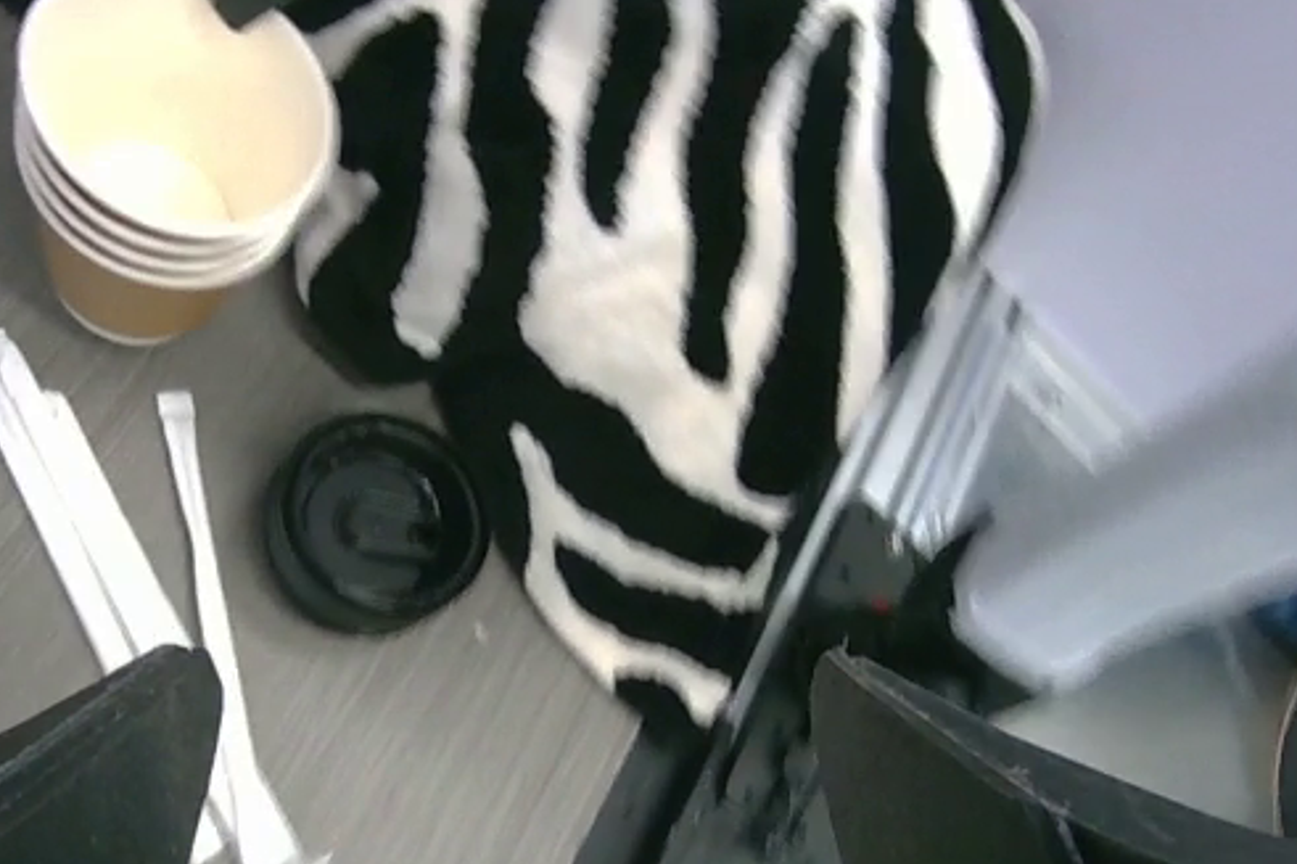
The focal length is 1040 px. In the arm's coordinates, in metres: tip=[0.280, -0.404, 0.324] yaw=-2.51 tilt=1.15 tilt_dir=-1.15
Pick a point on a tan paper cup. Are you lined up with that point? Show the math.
Tan paper cup: at (191, 125)
Spot straight below the gripper: (183, 747)
Error right in the picture ≈ -0.030 m
Error up in the picture ≈ 0.200 m
Picture right, in the arm's axes = (cos(yaw), sin(yaw)) = (cos(-2.51), sin(-2.51)) = (-0.807, -0.590)
Picture up, in the arm's axes = (-sin(yaw), cos(yaw)) = (0.590, -0.807)
Move = error right × picture right + error up × picture up = -0.030 × (-0.807, -0.590) + 0.200 × (0.590, -0.807) = (0.142, -0.144) m
Target = tip + move = (0.280, -0.404) + (0.142, -0.144) = (0.422, -0.548) m
Distance to move = √(0.142² + (-0.144)²) = 0.202 m
Lined up (within 0.02 m)? 0.202 ≥ 0.02, so no
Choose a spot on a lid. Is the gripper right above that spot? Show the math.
Lid: at (371, 508)
Spot straight below the gripper: (183, 747)
Error right in the picture ≈ 0.063 m
Error up in the picture ≈ 0.099 m
Picture right, in the arm's axes = (cos(yaw), sin(yaw)) = (cos(-2.51), sin(-2.51)) = (-0.807, -0.590)
Picture up, in the arm's axes = (-sin(yaw), cos(yaw)) = (0.590, -0.807)
Move = error right × picture right + error up × picture up = 0.063 × (-0.807, -0.590) + 0.099 × (0.590, -0.807) = (0.008, -0.117) m
Target = tip + move = (0.280, -0.404) + (0.008, -0.117) = (0.288, -0.521) m
Distance to move = √(0.008² + (-0.117)²) = 0.117 m
Lined up (within 0.02 m)? 0.117 ≥ 0.02, so no
